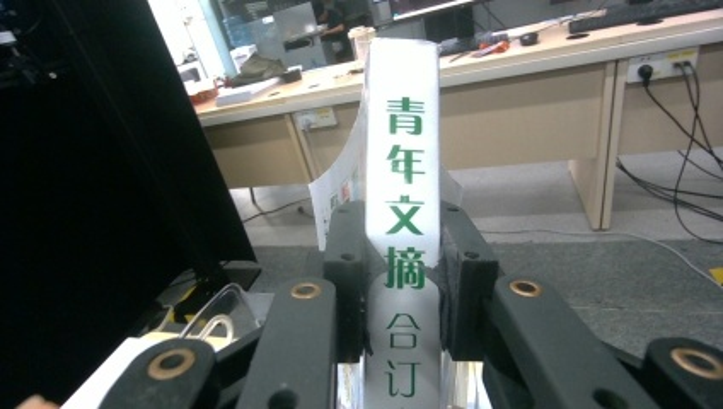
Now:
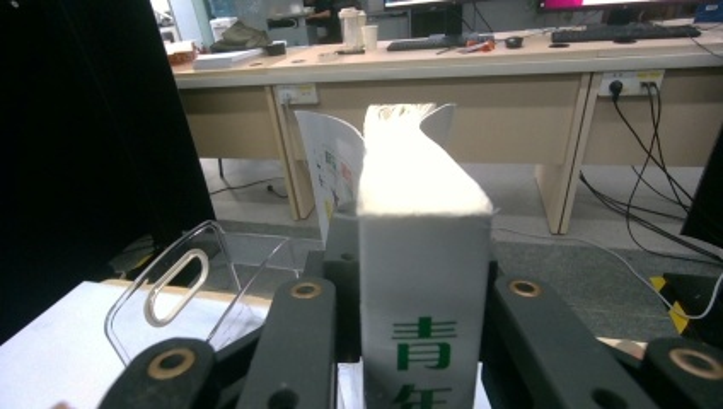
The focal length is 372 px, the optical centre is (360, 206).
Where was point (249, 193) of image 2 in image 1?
[282, 216]
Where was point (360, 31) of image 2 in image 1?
[371, 48]
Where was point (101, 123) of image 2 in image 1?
[137, 170]
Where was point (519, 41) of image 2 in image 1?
[534, 37]
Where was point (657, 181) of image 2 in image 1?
[706, 161]
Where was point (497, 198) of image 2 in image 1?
[531, 197]
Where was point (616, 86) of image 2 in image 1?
[645, 70]
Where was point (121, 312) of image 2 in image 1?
hidden
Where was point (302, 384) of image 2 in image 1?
on the gripper
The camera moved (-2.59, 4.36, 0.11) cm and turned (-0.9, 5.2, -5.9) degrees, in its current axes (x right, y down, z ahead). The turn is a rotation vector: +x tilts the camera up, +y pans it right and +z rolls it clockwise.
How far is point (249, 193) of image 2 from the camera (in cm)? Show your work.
In image 1: (282, 216)
Lens distortion: small
Corrected for the turn = (282, 216) rotated by (0.9, -5.2, 5.9) degrees = (246, 200)
Parallax in y = 200 - 193 = 7 px, too small to triangulate
Depth by eye ≈ 217.4 cm
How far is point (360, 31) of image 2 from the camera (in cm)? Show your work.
In image 1: (371, 48)
Lens distortion: small
Corrected for the turn = (371, 48) rotated by (0.9, -5.2, 5.9) degrees = (354, 41)
Parallax in y = 41 - 31 = 10 px
Pixels from centre = 41 - 206 = -165 px
Depth = (focal length * move down - pixels from centre * move ahead) / parallax = (372 * 4.36 - (-165) * 0.11) / 10 = (1621.92 - (-18.15)) / 10 = 1640.07 / 10 = 164.0 cm
